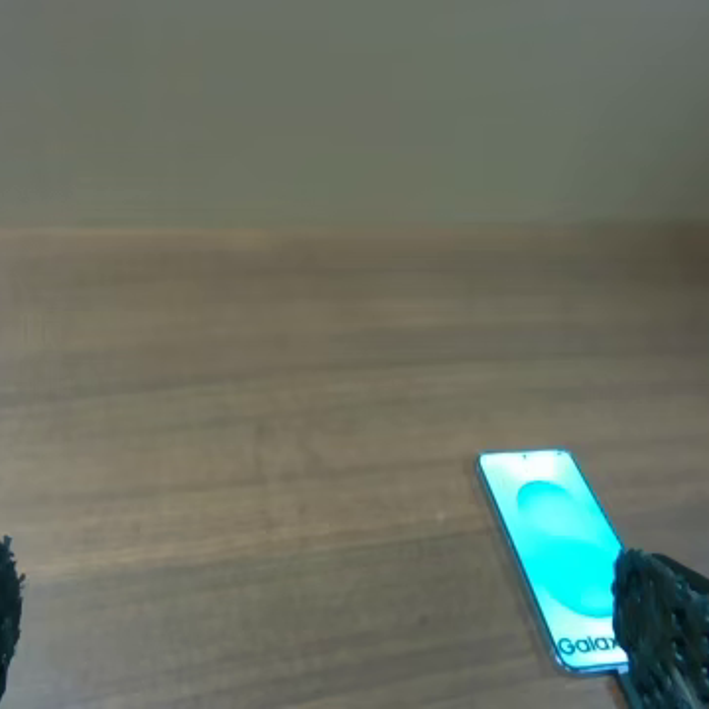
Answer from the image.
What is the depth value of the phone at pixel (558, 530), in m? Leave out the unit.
0.387
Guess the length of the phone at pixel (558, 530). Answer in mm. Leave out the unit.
144
